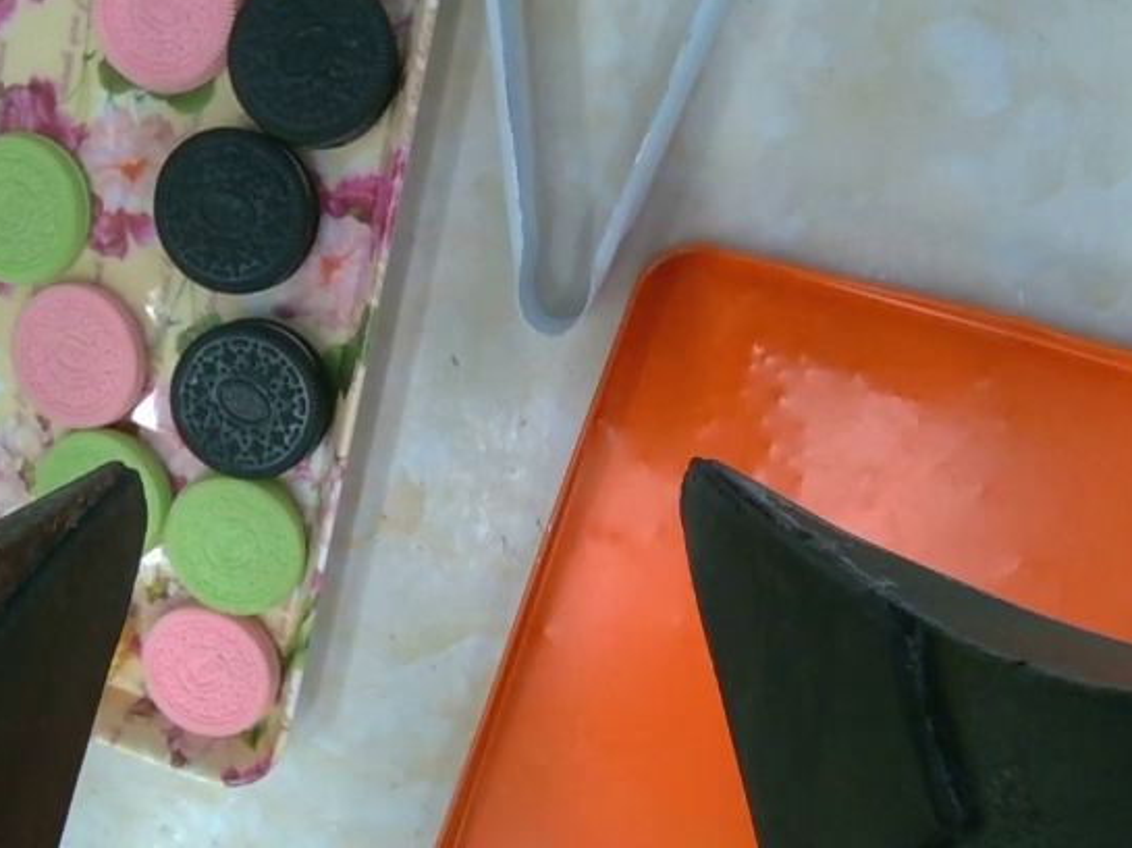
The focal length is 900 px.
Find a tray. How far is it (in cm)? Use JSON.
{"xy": [1081, 472], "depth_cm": 22.0}
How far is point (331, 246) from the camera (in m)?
0.254
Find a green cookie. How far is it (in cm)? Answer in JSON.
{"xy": [23, 202], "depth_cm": 26.7}
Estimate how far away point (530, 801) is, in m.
0.270
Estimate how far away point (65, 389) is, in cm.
27.7
